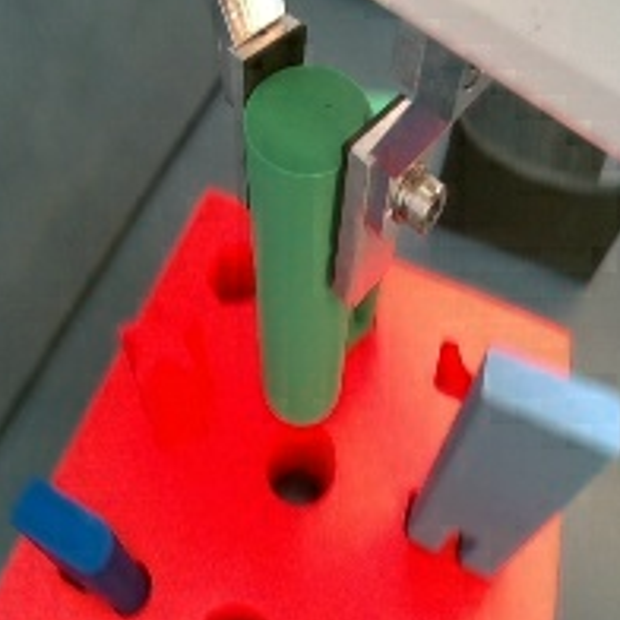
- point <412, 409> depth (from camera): 26.0 cm
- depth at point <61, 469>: 23.3 cm
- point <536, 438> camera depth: 15.2 cm
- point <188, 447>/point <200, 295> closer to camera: point <188, 447>
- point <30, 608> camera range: 20.4 cm
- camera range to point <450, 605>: 21.7 cm
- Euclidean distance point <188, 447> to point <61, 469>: 6.2 cm
